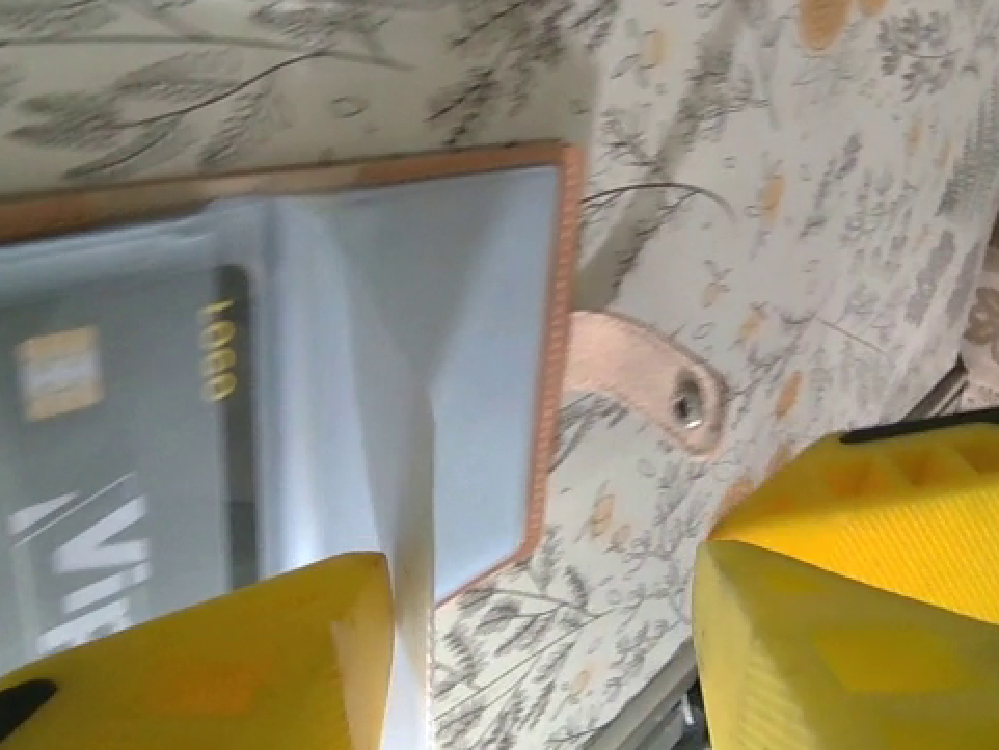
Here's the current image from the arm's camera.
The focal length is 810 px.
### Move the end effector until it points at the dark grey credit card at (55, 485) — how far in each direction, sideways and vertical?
left: 0.063 m and up: 0.004 m

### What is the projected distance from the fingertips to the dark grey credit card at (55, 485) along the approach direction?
0.013 m

